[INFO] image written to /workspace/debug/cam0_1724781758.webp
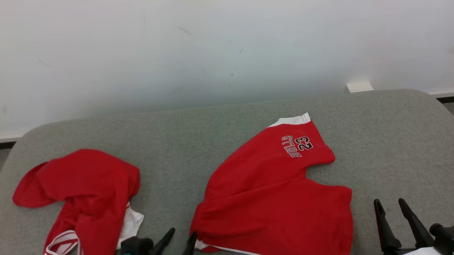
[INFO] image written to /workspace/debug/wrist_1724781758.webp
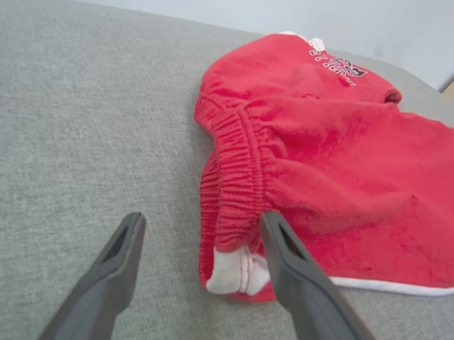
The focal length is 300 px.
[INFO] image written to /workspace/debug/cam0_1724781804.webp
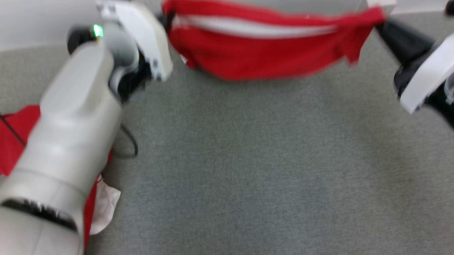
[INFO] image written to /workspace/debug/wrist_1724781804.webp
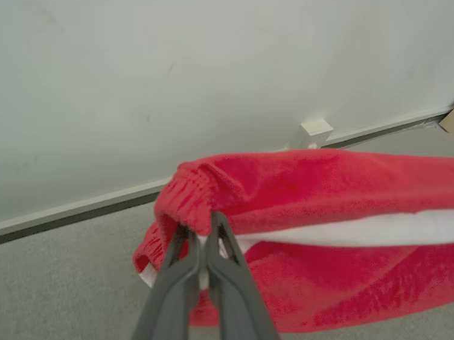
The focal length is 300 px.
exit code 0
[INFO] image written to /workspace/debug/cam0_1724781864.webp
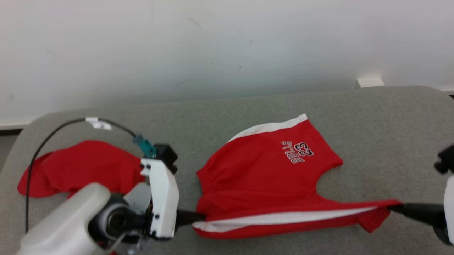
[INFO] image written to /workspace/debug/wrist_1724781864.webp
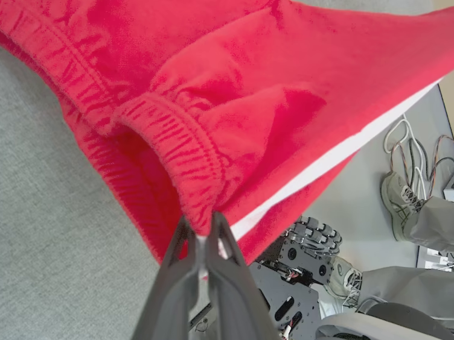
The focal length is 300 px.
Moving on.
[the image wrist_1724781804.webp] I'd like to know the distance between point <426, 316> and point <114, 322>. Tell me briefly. Measured in 3D, the distance from point <426, 316> to point <114, 322> is 0.275 m.
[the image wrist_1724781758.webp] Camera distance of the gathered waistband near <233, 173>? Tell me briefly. The gathered waistband near <233, 173> has a depth from the camera of 0.123 m.
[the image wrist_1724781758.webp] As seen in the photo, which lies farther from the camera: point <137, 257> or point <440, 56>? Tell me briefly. Of point <137, 257> and point <440, 56>, the one sitting further away is point <440, 56>.
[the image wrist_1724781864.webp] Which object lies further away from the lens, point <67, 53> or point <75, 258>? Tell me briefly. Comparing point <67, 53> with point <75, 258>, the object at greater depth is point <75, 258>.
